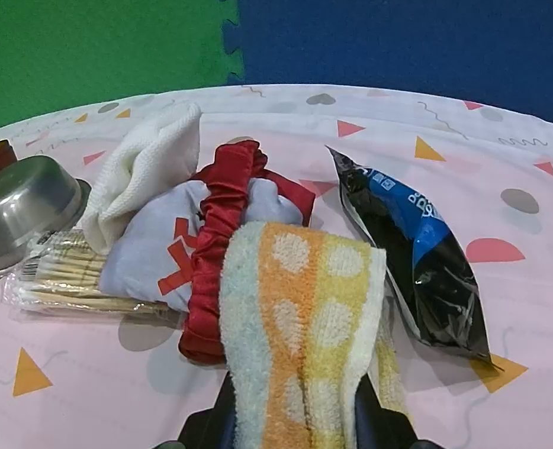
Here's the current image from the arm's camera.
1. What's the camera's distance to the point at (482, 442)?
1. 32.2cm
2. 17.9cm
3. 57.6cm
4. 10.0cm
4.
2. Which is farther out, the point at (226, 442) or the point at (213, 218)?
1. the point at (226, 442)
2. the point at (213, 218)
2.
3. Which of these two is further from the camera: the point at (436, 383), the point at (525, 156)?
1. the point at (525, 156)
2. the point at (436, 383)
1.
4. What's the as-the-crow-flies distance from the point at (525, 156) to the point at (516, 274)?
1. 9.4cm
2. 32.7cm
3. 17.5cm
4. 5.0cm
3.
5. depth from camera for the point at (529, 91)
1. 34.6cm
2. 23.9cm
1.
6. From where this photo was taken, how far away is the point at (516, 274)?
1. 8.4cm
2. 16.5cm
2.
